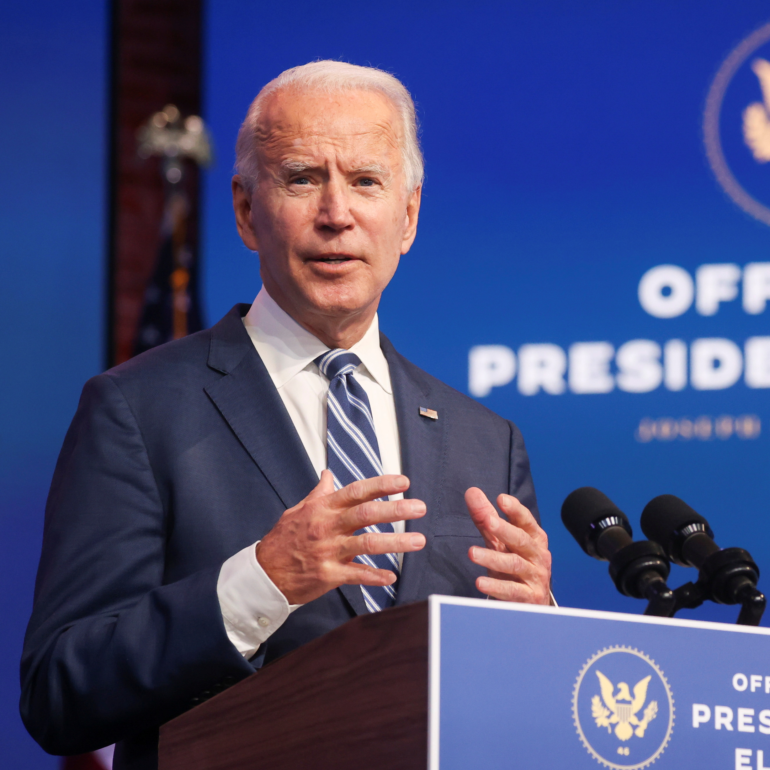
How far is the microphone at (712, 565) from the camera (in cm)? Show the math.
Edge pixels: (640, 521), (762, 617)
Physical size across the view ≈ 13.9 cm
Size in pixels = √((762 - 640)² + (617 - 521)²) = 155 px
Focal length ≈ 7060 px
Distance = focal length × physical size / size in pixels = 7060 × 13.9 / 155 = 633.1 cm
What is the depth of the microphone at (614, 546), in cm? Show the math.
Edge pixels: (566, 496), (674, 604)
Physical size across the view ≈ 13.6 cm
Size in pixels = √((674 - 566)² + (604 - 496)²) = 153 px
Distance = focal length × physical size / size in pixels = 7060 × 13.6 / 153 = 627.6 cm
